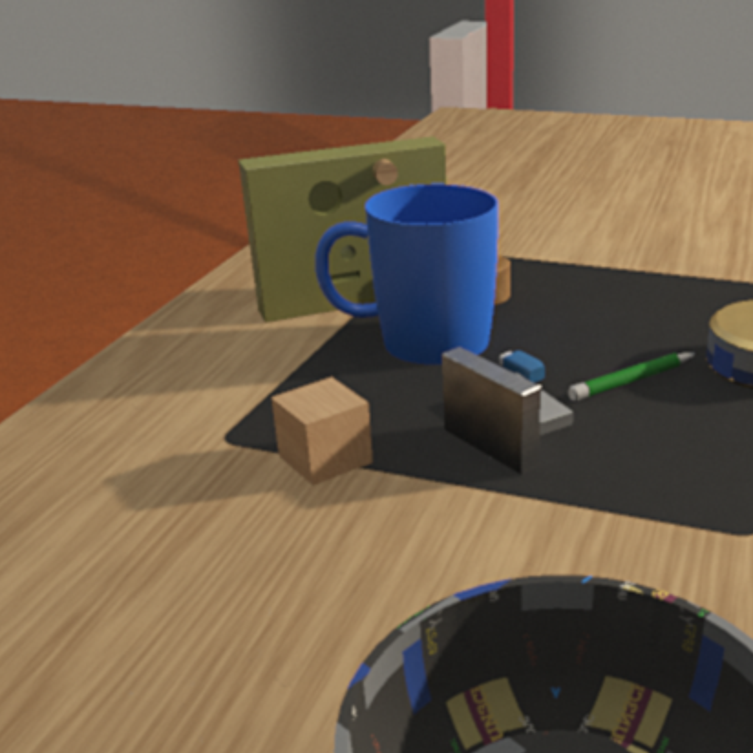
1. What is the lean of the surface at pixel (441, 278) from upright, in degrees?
3
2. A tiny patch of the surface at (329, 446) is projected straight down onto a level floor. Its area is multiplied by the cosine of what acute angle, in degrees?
90
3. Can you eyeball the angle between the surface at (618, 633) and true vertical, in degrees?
8
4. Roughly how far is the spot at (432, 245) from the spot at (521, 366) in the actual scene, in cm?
10.4
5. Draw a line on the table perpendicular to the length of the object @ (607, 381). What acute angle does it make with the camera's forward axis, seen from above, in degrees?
27
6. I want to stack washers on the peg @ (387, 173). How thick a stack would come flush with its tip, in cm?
1.0
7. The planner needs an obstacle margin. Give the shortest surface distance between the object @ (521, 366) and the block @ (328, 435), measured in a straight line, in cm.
13.9
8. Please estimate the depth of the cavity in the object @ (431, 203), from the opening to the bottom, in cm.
10.3
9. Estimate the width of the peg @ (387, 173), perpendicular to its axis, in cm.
1.7
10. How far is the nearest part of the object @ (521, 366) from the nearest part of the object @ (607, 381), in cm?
3.0
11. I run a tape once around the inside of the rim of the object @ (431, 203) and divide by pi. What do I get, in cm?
9.2
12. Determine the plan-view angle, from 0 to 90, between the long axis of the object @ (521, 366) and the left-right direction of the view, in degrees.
56
